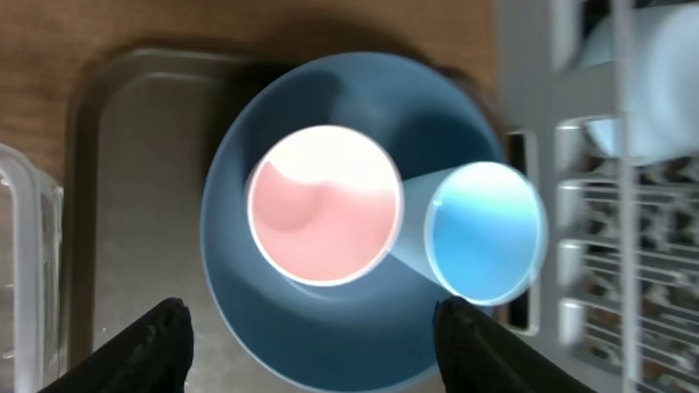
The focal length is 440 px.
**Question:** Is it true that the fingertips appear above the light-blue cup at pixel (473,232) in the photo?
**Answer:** No

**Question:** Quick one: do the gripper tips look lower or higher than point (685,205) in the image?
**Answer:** Lower

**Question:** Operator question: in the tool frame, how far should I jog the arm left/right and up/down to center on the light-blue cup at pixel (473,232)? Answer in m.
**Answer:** Right: 0.10 m, down: 0.08 m

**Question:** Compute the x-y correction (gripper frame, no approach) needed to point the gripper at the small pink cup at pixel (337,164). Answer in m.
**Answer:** Right: 0.02 m, down: 0.03 m

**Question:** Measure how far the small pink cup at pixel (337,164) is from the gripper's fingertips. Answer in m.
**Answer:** 0.14 m

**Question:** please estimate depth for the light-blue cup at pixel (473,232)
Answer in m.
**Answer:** 0.27 m

